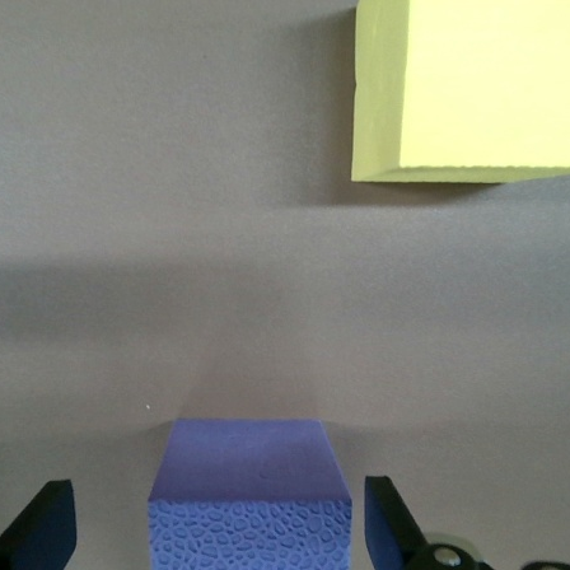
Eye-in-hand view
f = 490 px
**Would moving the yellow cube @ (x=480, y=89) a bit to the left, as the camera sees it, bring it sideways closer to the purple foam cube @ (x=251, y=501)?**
Yes.

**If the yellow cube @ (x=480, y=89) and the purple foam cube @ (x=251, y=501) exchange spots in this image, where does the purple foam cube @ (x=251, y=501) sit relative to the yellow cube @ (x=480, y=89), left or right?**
Right.

